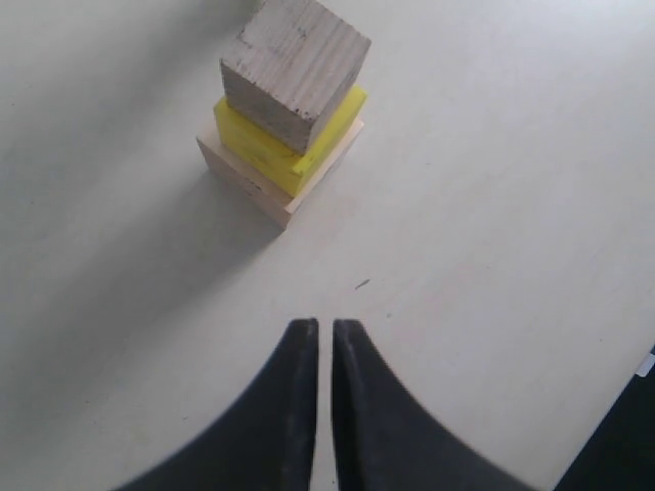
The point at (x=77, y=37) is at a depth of 16.2 inches.
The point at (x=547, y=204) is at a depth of 17.2 inches.
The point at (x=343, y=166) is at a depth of 16.5 inches.
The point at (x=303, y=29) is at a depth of 8.9 inches.
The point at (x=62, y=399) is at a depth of 14.5 inches.
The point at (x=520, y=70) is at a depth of 17.9 inches.
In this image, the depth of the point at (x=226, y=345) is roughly 15.2 inches.
